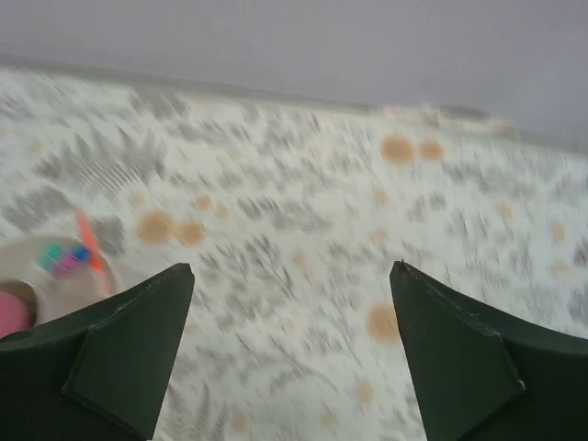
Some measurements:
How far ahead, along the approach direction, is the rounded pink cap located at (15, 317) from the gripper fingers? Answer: 3.2cm.
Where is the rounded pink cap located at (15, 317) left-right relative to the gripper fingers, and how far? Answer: Left 20.0cm.
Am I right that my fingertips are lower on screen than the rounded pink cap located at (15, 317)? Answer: No.
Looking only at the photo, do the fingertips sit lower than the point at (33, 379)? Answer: No.
